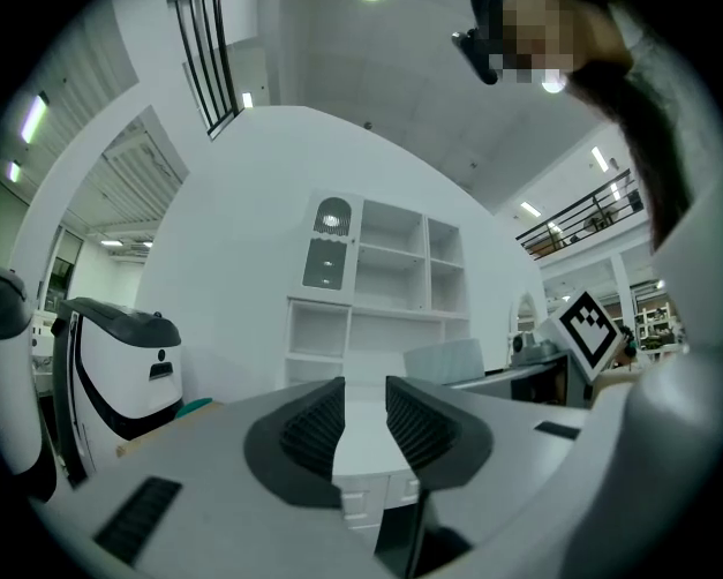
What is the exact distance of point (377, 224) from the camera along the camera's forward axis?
1133mm

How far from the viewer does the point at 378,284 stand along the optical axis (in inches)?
42.96

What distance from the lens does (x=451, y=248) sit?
109.5cm

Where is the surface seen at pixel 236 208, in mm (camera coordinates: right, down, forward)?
(-901, -592, 1043)

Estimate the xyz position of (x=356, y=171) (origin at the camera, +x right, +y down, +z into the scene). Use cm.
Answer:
(-4.1, -100.5, 131.6)

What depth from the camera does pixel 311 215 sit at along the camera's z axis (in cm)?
84.5

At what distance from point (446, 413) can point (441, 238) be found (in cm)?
130.1

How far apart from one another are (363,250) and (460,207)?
1254 mm

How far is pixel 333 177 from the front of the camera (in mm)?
1254

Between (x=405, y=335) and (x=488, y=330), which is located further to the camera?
(x=488, y=330)

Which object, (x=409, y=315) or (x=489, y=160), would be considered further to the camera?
(x=489, y=160)

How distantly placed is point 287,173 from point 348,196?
712 millimetres

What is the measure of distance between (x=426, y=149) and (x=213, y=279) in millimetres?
5136

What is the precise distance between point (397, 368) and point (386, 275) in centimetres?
59.0

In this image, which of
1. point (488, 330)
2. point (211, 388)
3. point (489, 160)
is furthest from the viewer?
point (489, 160)

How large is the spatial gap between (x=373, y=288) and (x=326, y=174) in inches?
39.52

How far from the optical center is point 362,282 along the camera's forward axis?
3.519 feet

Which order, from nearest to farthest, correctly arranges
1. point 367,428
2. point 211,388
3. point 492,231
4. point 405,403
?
point 405,403, point 367,428, point 211,388, point 492,231

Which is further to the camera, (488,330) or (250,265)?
(488,330)

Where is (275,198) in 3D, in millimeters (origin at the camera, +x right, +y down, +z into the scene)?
(-629, -661, 1115)

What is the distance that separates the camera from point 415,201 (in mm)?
1352

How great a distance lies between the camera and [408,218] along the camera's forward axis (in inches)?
41.35

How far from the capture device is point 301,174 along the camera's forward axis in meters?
1.209
